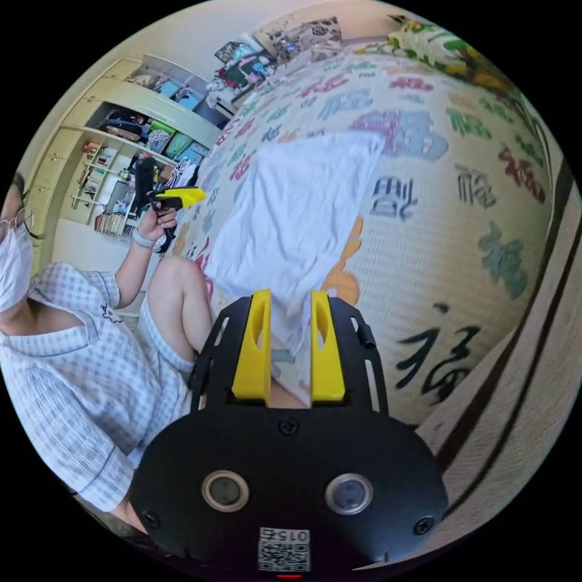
how far away is the surface at (397, 388) from the camera in this shot
[A] 220 mm
[B] 147 mm

B

Quick one: depth of the surface at (359, 241)?
[A] 194 mm
[B] 326 mm

A

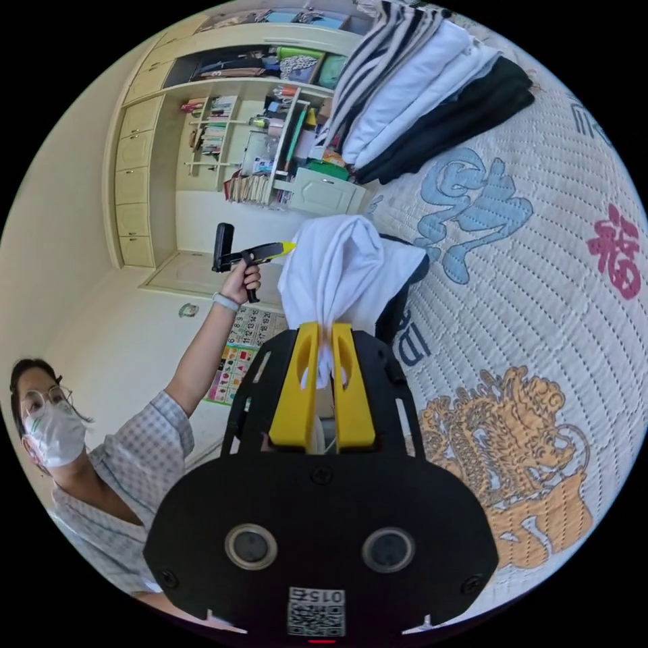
how far away is the surface at (458, 216) from the camera in this shot
[A] 198 mm
[B] 345 mm

A

Quick one: depth of the surface at (283, 179)?
[A] 665 mm
[B] 339 mm
[C] 2550 mm
[D] 1302 mm

D

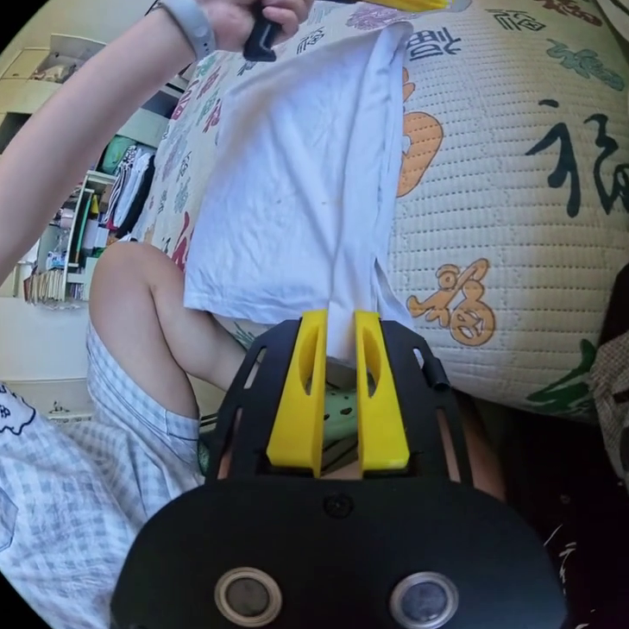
how far away is the surface at (515, 251) from the camera in this shot
[A] 109 mm
[B] 166 mm
[C] 47 mm
[D] 71 mm

A

Quick one: depth of the surface at (279, 436)?
[A] 65 mm
[B] 34 mm

A

